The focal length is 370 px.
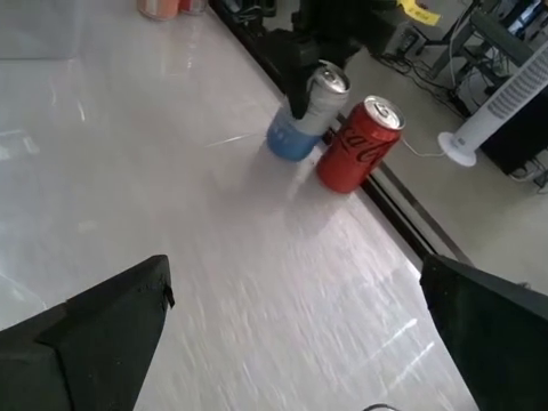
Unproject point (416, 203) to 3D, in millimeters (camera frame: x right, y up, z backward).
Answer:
(792, 10, -2084)

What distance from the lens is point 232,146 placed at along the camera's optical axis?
0.485 m

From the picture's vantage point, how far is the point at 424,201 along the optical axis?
2.130 m

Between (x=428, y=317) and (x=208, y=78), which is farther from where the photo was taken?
(x=208, y=78)

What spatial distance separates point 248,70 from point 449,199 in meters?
1.982

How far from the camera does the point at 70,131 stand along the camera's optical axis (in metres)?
0.401

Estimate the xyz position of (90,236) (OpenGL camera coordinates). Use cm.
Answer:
(-17.2, -2.9, -34.4)

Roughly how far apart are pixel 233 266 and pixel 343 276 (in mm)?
134

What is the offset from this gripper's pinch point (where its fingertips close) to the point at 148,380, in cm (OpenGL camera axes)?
(-11.0, -12.3, -18.7)

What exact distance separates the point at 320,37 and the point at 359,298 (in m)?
0.288

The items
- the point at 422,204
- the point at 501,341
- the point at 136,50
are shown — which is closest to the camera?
the point at 501,341

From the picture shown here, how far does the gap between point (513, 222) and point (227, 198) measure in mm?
2506

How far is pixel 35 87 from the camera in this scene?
41.7 cm

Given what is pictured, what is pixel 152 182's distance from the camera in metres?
0.406

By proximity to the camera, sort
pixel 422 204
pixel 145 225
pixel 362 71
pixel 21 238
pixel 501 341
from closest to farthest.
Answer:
1. pixel 501 341
2. pixel 21 238
3. pixel 145 225
4. pixel 422 204
5. pixel 362 71

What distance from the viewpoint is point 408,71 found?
3052mm

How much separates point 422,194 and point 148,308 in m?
2.257

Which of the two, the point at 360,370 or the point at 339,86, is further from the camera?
the point at 339,86

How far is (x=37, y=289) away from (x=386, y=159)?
212.3 cm

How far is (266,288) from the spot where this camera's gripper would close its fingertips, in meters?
0.286

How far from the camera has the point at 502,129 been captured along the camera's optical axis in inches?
99.78

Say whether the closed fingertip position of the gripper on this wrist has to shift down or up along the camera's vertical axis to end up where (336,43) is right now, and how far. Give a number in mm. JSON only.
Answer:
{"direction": "up", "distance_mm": 190}

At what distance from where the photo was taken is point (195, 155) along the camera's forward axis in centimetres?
45.2

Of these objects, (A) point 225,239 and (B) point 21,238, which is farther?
(A) point 225,239

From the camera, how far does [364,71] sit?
108.70 inches

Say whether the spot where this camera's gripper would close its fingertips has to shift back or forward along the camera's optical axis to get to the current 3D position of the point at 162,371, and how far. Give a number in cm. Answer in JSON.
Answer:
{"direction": "forward", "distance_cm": 19.5}

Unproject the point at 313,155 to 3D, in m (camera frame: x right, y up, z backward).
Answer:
(0.056, 0.072, -0.537)
